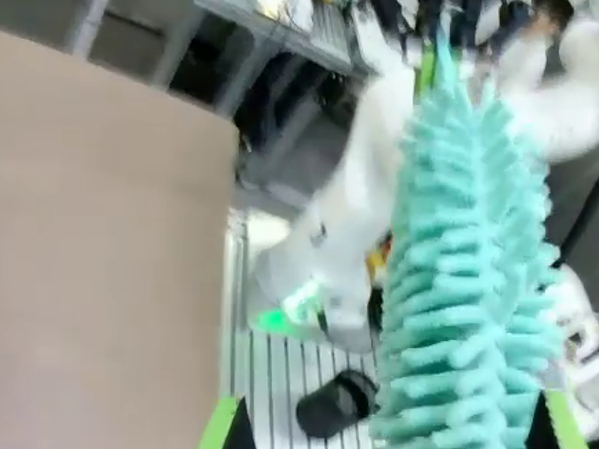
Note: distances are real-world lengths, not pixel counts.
[INFO] distance between the spot at pixel 76,126 and the spot at pixel 567,289: 1181 mm
[INFO] depth separation the spot at pixel 428,14 to the spot at pixel 567,289: 867 mm
[INFO] the spot at pixel 76,126 distance from viewpoint: 620 mm
[INFO] farther object (the spot at pixel 445,380 | the spot at pixel 142,384): the spot at pixel 142,384
